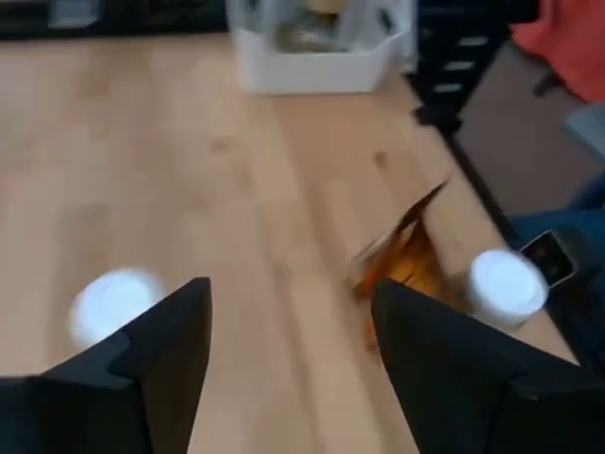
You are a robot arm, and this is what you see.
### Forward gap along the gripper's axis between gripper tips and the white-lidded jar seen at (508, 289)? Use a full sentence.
The approach-axis offset between the TCP and the white-lidded jar seen at (508, 289) is 4.7 in.

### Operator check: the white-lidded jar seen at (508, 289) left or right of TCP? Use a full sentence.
The side of the gripper that the white-lidded jar seen at (508, 289) is on is the right.

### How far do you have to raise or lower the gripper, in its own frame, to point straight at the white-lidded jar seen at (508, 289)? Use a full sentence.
The up/down move of the end effector in its own frame that lines it up with the white-lidded jar seen at (508, 289) is 2.3 in down.

